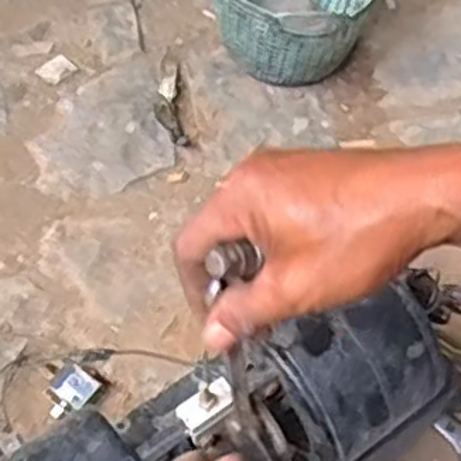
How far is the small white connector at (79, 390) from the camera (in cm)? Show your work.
Endpoints: (70, 362), (70, 413)
True span ≈ 4.8 cm
Span in the image = 413 - 362 = 51 px
Focal length ≈ 820 px
Distance from the camera = focal length * true span / span in the image = 820 * 4.8 / 51 = 77.2 cm
